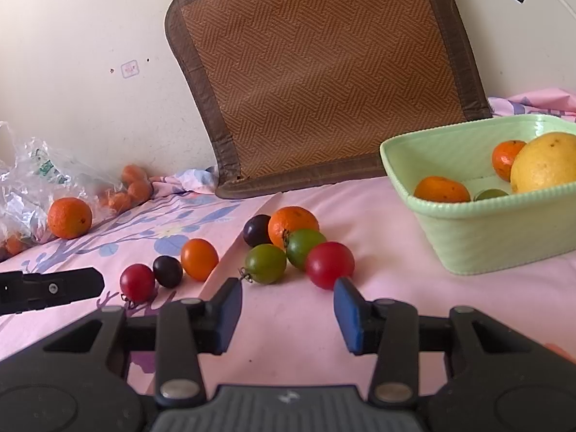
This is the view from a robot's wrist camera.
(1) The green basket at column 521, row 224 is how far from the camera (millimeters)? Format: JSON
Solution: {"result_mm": 159}
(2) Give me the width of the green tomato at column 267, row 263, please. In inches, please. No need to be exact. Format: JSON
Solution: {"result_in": 1}
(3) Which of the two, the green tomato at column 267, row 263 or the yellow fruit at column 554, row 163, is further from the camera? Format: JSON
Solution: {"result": "green tomato"}
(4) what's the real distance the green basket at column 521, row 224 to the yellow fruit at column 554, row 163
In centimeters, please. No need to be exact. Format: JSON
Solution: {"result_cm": 4}
